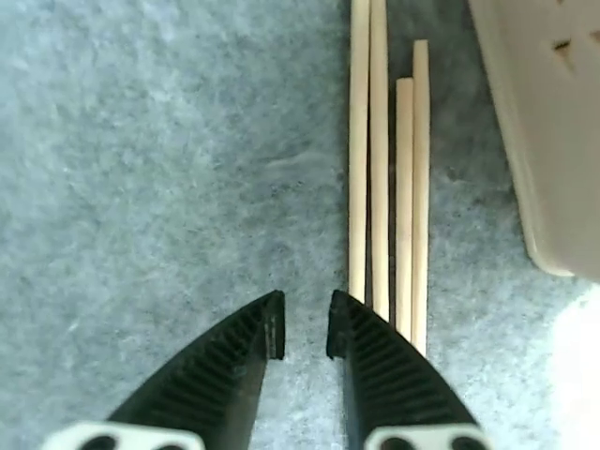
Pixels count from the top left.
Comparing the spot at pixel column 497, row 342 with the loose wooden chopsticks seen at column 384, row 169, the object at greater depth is the spot at pixel column 497, row 342.
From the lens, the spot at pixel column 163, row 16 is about 12.9 centimeters away.
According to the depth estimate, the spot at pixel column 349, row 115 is 14.0 centimeters from the camera.
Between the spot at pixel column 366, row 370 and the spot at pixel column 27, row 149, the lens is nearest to the spot at pixel column 366, row 370.
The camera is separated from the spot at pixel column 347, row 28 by 13.6 centimeters.
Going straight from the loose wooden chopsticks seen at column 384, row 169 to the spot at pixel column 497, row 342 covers 8.8 centimeters.
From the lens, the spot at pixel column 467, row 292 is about 16.5 centimeters away.
